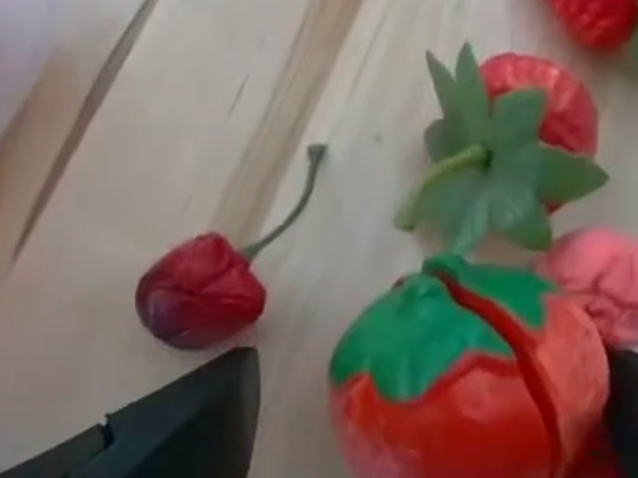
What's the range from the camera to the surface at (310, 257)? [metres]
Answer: The depth is 0.135 metres.
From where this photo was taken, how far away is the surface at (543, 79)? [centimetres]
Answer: That's 11.5 centimetres.
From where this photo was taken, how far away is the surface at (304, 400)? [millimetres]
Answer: About 127 millimetres from the camera.
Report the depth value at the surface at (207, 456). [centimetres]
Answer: About 8.2 centimetres from the camera.
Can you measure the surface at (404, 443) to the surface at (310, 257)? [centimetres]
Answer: They're about 5.4 centimetres apart.
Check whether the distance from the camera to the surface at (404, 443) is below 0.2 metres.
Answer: Yes.
